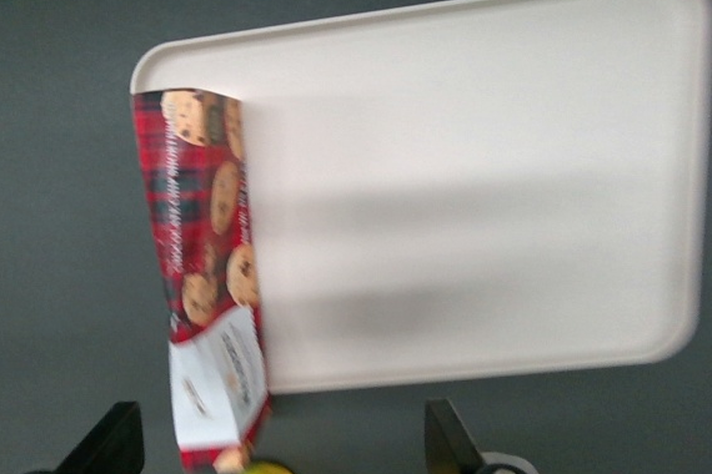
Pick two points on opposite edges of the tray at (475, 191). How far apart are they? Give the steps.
Actual size ≈ 27.0 cm
Edges: (414, 7), (469, 376)
Apparent size = √((469 − 414)² + (376 − 7)²) = 373 px
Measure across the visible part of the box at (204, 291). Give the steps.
Actual size ≈ 22.9 cm
Edges: (184, 88), (222, 464)
Apparent size = √((222 − 184)² + (464 − 88)²) = 378 px
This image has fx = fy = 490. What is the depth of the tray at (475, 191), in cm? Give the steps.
Distance from the camera = focal length × actual size / apparent size = 490 × 27.0 / 373 = 35.5 cm
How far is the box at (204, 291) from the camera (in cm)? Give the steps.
Distance from the camera = focal length × actual size / apparent size = 490 × 22.9 / 378 = 29.7 cm
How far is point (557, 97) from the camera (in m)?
0.325
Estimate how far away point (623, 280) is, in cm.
34.8
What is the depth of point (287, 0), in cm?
32.6
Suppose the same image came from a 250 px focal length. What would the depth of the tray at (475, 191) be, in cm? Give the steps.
Distance from the camera = focal length × actual size / apparent size = 250 × 27.0 / 373 = 18.1 cm
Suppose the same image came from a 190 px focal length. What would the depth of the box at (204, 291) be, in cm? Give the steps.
Distance from the camera = focal length × actual size / apparent size = 190 × 22.9 / 378 = 11.5 cm
